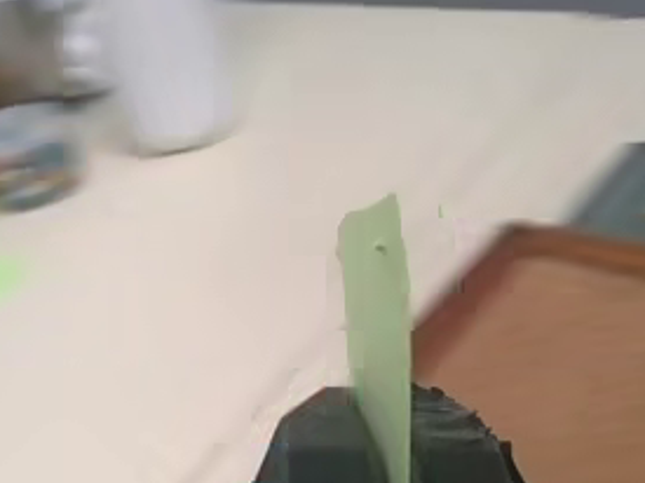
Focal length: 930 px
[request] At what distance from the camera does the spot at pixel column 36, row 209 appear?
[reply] 20.1 in.
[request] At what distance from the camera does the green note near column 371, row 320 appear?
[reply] 3.5 in.
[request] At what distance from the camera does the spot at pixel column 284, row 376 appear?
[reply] 13.5 in.
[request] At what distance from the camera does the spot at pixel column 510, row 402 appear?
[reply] 11.9 in.
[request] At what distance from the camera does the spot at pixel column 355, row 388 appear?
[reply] 3.4 in.
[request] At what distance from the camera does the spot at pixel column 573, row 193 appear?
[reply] 17.1 in.
